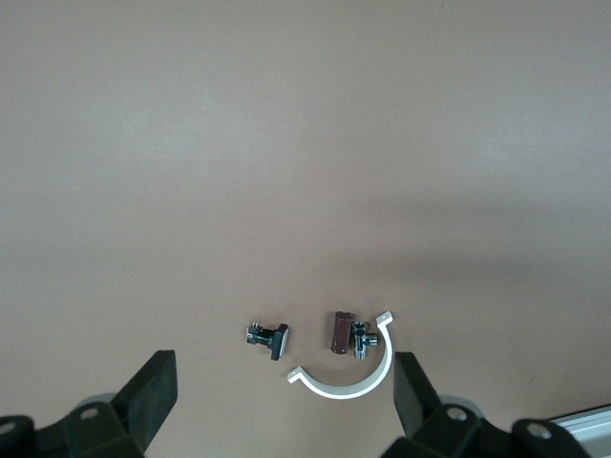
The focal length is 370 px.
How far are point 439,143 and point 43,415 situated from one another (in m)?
0.829

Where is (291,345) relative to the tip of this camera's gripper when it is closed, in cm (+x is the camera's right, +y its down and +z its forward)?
(-1.8, 12.7, 45.7)

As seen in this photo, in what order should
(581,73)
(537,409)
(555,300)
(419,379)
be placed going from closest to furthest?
(419,379) → (581,73) → (555,300) → (537,409)

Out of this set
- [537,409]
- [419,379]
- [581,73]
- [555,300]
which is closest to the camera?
[419,379]

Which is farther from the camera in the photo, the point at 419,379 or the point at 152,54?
the point at 152,54

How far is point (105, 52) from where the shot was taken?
21.36 inches

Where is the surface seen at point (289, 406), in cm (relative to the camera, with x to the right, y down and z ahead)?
(-3.3, 30.4, 64.3)

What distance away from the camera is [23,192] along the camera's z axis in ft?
1.930

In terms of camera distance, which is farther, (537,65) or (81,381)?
(81,381)

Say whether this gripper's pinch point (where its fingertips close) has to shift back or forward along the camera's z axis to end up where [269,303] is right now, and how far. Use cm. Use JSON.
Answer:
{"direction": "forward", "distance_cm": 44.4}

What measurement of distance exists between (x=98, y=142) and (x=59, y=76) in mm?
108

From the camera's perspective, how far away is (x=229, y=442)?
663mm

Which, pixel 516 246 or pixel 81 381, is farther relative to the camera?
pixel 81 381

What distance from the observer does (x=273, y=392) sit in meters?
0.639

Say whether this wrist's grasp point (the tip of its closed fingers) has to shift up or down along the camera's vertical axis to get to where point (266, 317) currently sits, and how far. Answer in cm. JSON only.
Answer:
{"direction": "down", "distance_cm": 7.7}

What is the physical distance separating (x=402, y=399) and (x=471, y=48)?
0.541 meters

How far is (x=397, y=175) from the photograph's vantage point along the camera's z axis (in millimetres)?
562

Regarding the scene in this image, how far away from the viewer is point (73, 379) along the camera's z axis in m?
0.651

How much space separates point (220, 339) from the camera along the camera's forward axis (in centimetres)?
62.5

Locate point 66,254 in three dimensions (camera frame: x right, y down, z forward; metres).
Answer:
(-0.400, 0.035, 0.606)

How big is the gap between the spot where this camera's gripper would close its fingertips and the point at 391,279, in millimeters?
451

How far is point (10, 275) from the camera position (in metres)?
0.616

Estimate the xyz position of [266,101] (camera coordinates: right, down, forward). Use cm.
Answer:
(-6.2, -19.5, 54.8)

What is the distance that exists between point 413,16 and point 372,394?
0.596 m

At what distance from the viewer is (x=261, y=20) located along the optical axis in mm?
527

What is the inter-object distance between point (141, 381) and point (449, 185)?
52.9 cm

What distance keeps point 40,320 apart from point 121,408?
0.662 m
